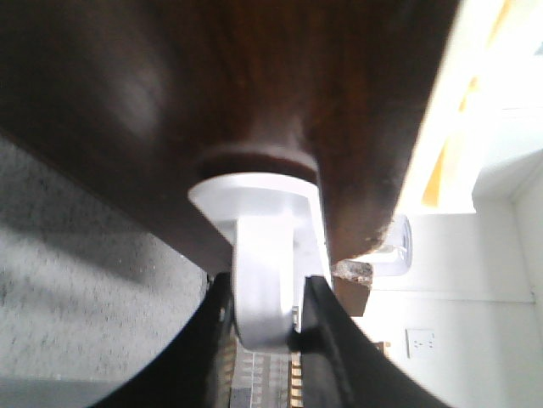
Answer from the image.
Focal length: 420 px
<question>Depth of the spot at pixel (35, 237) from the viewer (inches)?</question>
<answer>10.2in</answer>
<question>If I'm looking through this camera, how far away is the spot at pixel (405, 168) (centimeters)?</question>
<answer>9.7cm</answer>
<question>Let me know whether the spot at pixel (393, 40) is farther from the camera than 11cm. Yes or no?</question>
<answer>no</answer>
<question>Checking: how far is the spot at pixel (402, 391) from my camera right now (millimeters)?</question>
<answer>64mm</answer>
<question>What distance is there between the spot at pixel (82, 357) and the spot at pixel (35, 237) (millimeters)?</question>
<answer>100mm</answer>
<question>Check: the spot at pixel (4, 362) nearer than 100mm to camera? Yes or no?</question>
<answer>no</answer>
